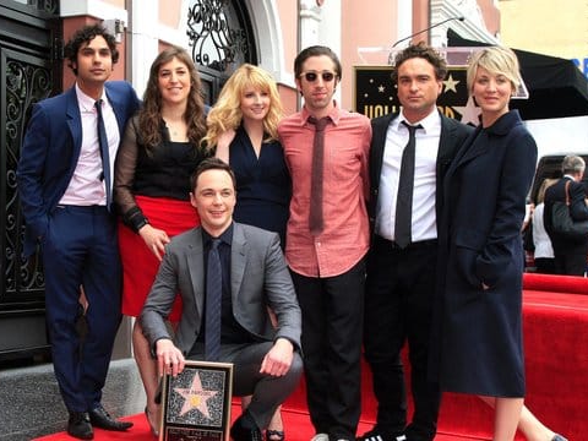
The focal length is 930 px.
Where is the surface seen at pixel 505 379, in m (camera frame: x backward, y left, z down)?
(-3.65, -0.83, 0.62)

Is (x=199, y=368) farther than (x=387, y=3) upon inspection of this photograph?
No

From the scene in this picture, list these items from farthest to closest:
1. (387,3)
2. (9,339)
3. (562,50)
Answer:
(562,50) → (387,3) → (9,339)

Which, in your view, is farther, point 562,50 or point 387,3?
point 562,50

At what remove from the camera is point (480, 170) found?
12.0ft

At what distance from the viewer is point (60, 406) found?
16.4 ft

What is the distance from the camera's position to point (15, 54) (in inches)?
237

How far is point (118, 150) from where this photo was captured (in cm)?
433

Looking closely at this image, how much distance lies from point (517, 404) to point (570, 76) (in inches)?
265

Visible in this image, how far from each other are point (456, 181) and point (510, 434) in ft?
3.39

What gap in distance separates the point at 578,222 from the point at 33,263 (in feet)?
16.2

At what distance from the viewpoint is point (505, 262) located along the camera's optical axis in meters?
3.56

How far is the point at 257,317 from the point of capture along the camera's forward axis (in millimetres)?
3998

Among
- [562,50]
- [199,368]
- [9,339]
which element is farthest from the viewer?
[562,50]

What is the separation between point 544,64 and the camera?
9.73m

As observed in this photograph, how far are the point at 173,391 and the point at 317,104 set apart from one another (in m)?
1.36

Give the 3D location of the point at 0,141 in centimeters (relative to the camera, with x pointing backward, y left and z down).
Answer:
(-585, 186, -50)

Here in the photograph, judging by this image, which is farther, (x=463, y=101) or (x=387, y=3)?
(x=387, y=3)

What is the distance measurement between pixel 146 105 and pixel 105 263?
0.76 metres

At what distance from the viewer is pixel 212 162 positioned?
392 centimetres

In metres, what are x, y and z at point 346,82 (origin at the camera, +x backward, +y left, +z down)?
(-11.12, -0.62, -1.65)

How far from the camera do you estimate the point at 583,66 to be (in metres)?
29.2

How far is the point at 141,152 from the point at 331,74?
0.96 meters
